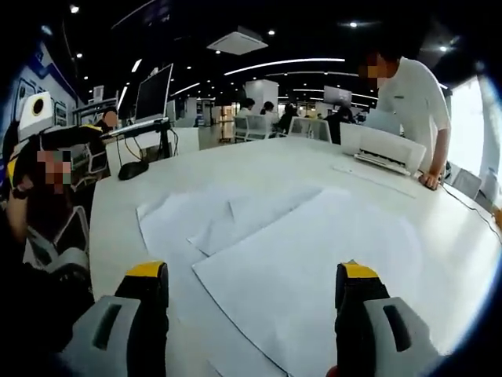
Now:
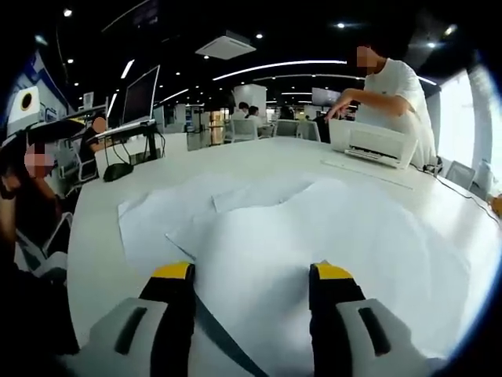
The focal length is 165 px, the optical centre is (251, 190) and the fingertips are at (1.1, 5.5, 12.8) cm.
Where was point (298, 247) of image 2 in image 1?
[307, 255]
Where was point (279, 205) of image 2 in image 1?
[291, 212]
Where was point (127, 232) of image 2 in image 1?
[149, 235]
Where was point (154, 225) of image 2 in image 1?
[174, 228]
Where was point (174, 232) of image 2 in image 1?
[195, 237]
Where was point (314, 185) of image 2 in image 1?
[323, 194]
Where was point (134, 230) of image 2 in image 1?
[156, 233]
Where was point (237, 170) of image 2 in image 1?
[250, 174]
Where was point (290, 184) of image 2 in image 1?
[301, 191]
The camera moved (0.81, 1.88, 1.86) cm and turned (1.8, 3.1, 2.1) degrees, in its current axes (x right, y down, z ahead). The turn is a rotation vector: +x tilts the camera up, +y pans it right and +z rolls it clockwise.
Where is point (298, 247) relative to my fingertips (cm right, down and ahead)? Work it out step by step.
Match in image 1: (307, 255)
Lens distortion: too large to triangulate
Estimated depth ≈ 13.7 cm
Right of the camera ≈ 4.2 cm
Down from the camera ≈ 5.1 cm
Offset = (right, down, depth) − fingertips = (4.2, 5.1, 13.7) − (1.1, 5.5, 12.8) = (3.1, -0.4, 0.9) cm
Between the fingers? maybe
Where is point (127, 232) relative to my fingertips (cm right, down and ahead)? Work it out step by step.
Match in image 1: (149, 235)
Lens distortion: significant, but it mostly cancels in the depth
With the camera's turn undone = (149, 235) rotated by (-1.8, -3.1, -2.1) degrees = (137, 246)
Shift in y = 246 − 232 = 14 px
Pixels from centre = 246 − 190 = 56 px
Depth = (focal length × move down − pixels from centre × move ahead) / shift = (165 × 1.88 − 56 × 1.86) / 14 = (310.2 − 104.16) / 14 = 206.04 / 14 = 14.7 cm
Right of the camera ≈ -14.4 cm
Down from the camera ≈ 4.9 cm
Offset = (right, down, depth) − fingertips = (-14.4, 4.9, 14.7) − (1.1, 5.5, 12.8) = (-15.5, -0.6, 1.9) cm
Between the fingers? no
